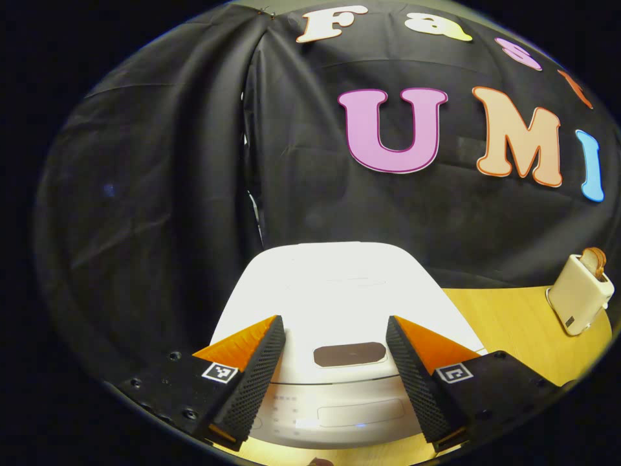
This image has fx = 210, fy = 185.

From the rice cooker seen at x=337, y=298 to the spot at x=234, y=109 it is 67cm.
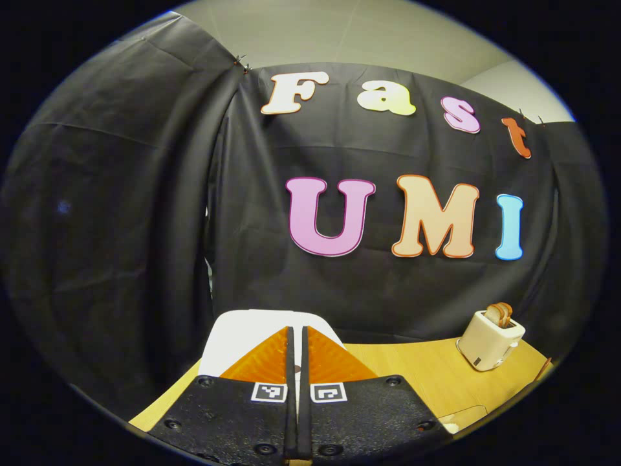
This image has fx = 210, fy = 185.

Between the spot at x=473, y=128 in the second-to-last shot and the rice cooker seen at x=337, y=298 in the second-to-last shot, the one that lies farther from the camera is the spot at x=473, y=128 in the second-to-last shot.
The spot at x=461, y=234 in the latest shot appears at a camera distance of 63cm.
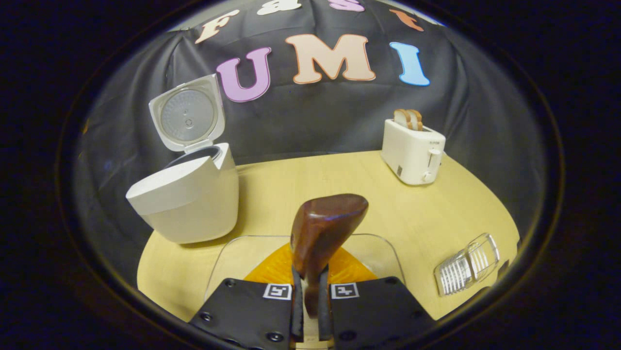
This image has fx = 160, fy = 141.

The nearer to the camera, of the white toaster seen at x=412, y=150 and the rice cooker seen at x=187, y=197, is the rice cooker.
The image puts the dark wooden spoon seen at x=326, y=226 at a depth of 6cm.
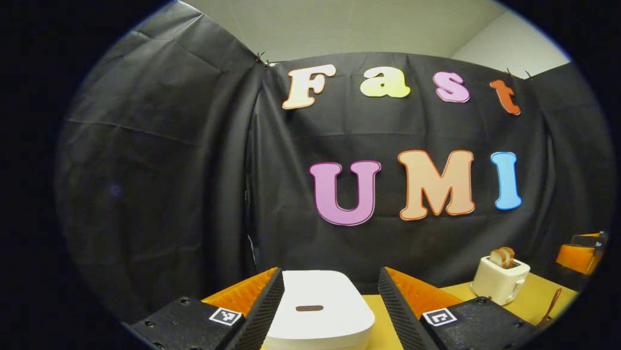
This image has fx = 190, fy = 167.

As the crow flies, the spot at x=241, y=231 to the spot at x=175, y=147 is 50cm.
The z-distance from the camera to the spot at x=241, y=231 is 78cm.
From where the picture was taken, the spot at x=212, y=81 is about 62cm away.
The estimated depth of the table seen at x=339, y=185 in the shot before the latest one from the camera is 44cm.
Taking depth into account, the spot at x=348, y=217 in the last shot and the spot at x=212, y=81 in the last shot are 87cm apart.
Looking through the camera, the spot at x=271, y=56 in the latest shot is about 111cm away.
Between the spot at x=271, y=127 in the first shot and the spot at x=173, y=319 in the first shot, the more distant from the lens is the spot at x=271, y=127 in the first shot.
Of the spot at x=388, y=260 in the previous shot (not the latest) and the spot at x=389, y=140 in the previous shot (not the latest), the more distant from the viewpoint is the spot at x=389, y=140 in the previous shot (not the latest).
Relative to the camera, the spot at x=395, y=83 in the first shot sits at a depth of 42cm.
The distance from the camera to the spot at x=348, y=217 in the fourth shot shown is 77cm.
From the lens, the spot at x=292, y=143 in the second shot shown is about 74cm away.
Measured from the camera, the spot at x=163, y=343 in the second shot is 47cm away.
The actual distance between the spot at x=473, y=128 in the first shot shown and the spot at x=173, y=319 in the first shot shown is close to 101cm.
